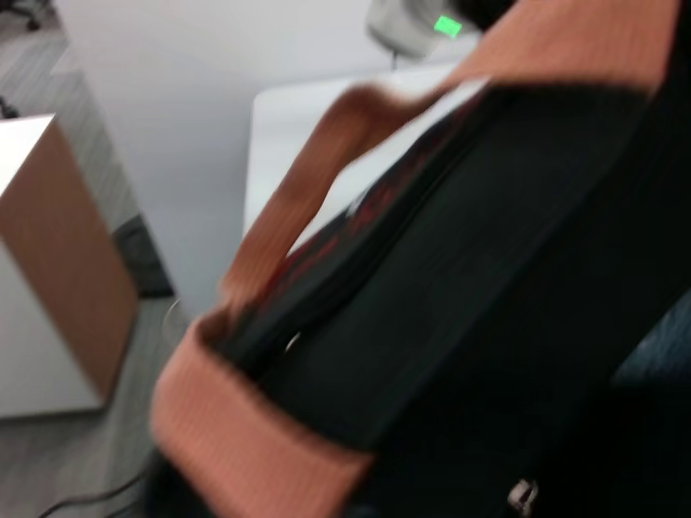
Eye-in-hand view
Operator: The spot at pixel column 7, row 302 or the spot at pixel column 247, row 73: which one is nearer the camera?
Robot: the spot at pixel column 247, row 73
